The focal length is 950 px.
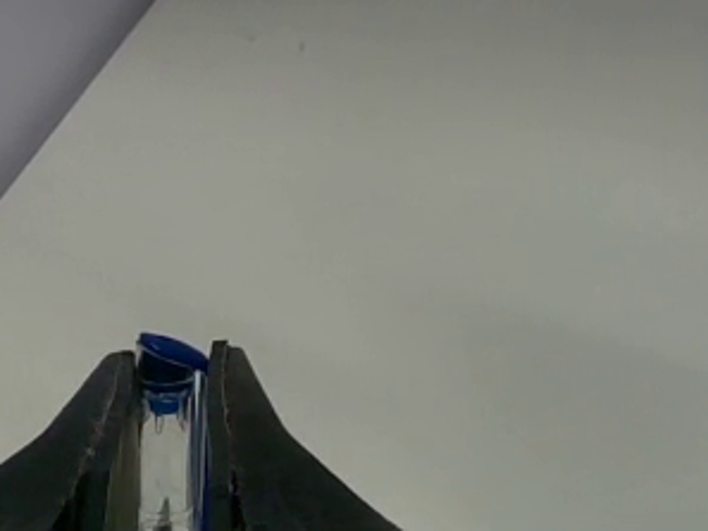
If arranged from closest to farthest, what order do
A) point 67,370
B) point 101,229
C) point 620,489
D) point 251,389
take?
point 251,389 → point 620,489 → point 67,370 → point 101,229

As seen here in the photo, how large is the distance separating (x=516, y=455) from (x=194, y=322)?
0.200 metres

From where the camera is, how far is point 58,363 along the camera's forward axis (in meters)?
0.545

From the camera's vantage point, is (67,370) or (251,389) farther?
(67,370)

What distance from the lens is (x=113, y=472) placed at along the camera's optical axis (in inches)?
3.82

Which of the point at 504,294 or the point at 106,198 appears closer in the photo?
the point at 504,294

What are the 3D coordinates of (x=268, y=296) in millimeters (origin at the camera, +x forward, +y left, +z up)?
(510, 47, -17)

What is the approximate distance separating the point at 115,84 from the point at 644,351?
1.490ft

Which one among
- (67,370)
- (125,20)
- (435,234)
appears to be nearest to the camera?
(435,234)

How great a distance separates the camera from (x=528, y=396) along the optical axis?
0.416m

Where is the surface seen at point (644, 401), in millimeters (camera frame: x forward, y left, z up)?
(395, -113, -54)

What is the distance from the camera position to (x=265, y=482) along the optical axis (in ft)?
0.302

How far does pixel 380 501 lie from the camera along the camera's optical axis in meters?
0.413

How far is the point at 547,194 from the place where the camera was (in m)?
0.477

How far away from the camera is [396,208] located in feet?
1.675

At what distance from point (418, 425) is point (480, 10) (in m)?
0.274

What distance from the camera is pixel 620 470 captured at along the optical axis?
0.382m

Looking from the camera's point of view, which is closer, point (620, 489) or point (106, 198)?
point (620, 489)

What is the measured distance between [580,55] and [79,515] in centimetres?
48.2

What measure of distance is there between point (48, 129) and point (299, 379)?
0.372m

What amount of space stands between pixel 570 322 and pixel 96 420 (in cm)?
34.3

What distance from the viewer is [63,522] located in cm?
8.0

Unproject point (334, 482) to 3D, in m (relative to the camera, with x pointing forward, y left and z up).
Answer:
(0.095, 0.002, -0.022)
